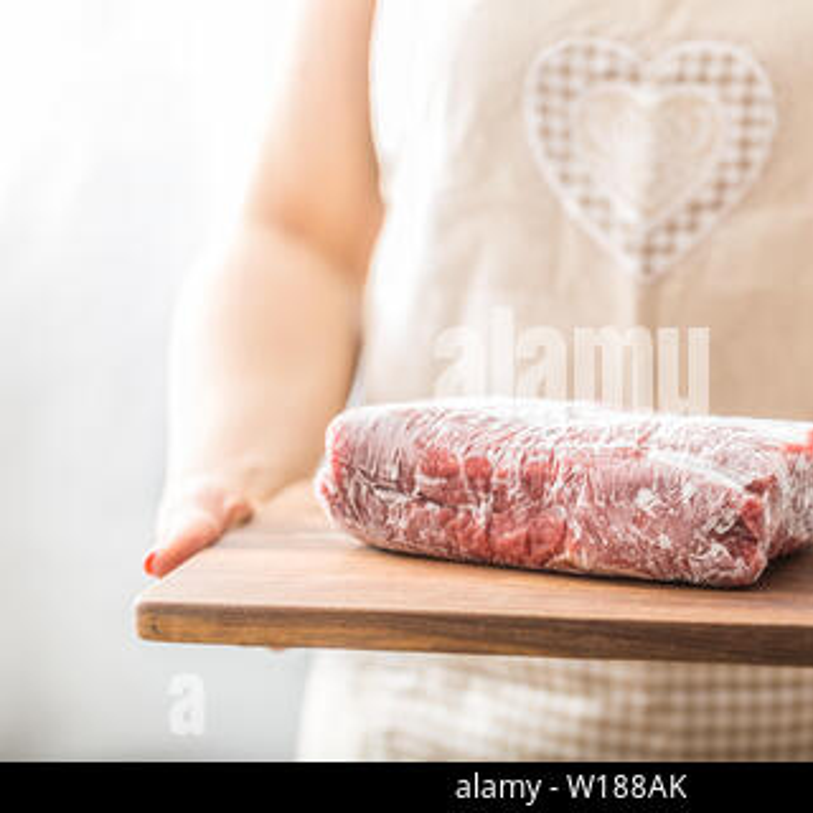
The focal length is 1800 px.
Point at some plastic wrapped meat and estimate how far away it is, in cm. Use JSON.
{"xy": [580, 486], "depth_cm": 78.1}
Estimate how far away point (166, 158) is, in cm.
124.3
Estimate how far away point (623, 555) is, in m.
0.77
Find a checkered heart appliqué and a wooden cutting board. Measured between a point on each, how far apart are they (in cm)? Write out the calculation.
Checkered heart appliqué: pixel (649, 141), depth ≈ 94.8 cm
Wooden cutting board: pixel (539, 613), depth ≈ 71.7 cm
Difference in the image plane ≈ 22.8 cm
Depth difference = 94.8 - 71.7 = 23.1 cm
Distance = √(difference in the image plane² + depth difference²) = √(22.8² + 23.1²) = 32.5 cm
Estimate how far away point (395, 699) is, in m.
0.99
